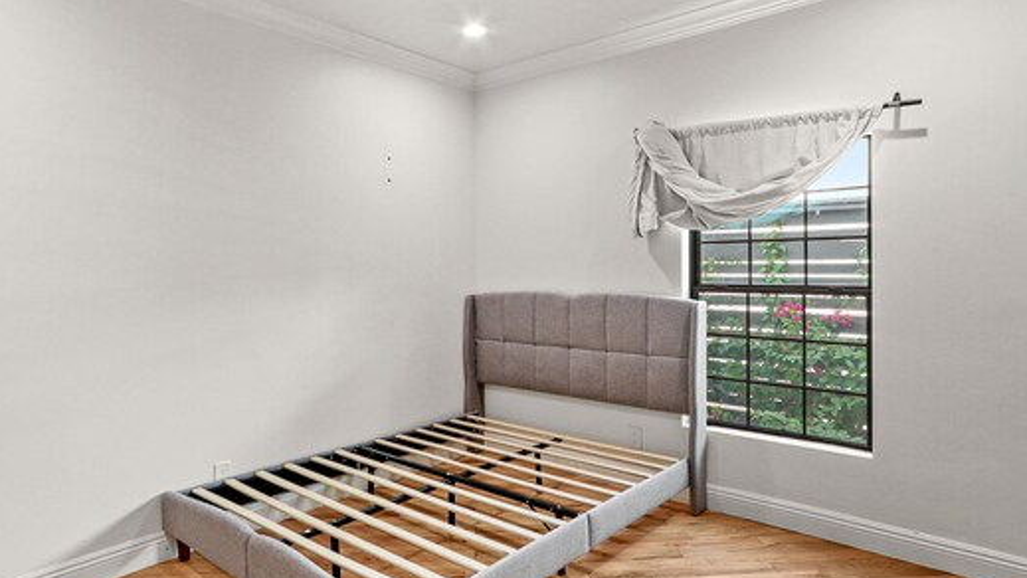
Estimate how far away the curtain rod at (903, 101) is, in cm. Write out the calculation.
Endpoints: (882, 104), (922, 102)
Actual size ≈ 17.2 cm
Size in the image = √((922 - 882)² + (104 - 102)²) = 40 px
Focal length ≈ 640 px
Depth = focal length × actual size / size in the image = 640 × 17.2 / 40 = 275.2 cm
